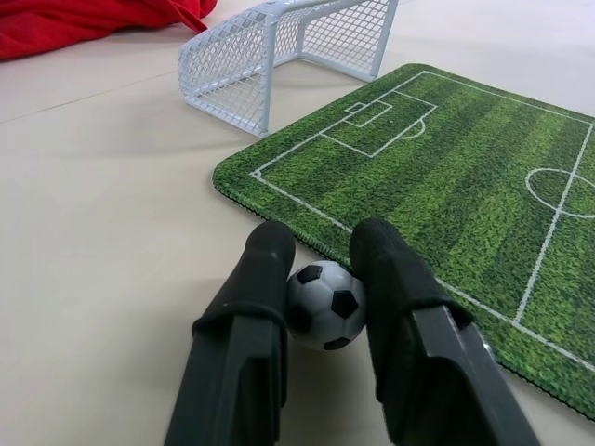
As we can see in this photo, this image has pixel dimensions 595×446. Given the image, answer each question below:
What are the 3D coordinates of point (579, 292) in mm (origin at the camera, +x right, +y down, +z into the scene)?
(89, 21, 114)

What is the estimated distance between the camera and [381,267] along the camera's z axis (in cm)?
7.8

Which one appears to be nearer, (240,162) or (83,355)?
(83,355)

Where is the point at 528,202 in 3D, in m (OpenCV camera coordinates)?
(0.094, -0.009, 0.148)

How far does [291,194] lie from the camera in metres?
0.143

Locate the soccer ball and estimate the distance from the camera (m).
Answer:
[324, 303], 0.081 m

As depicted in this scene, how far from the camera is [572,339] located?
102mm

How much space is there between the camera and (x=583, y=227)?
0.454 feet

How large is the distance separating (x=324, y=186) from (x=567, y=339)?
0.093 metres

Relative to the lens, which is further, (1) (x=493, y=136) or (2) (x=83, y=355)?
(1) (x=493, y=136)

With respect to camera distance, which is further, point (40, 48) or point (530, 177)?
point (40, 48)

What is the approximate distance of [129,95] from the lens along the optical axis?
201 mm

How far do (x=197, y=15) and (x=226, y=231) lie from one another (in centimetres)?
22.8

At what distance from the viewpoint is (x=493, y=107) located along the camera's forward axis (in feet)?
0.705

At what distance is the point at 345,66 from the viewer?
0.239 m

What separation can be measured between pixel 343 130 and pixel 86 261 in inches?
4.95

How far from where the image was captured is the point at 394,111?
0.201 meters

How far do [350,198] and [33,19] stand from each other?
23.9cm
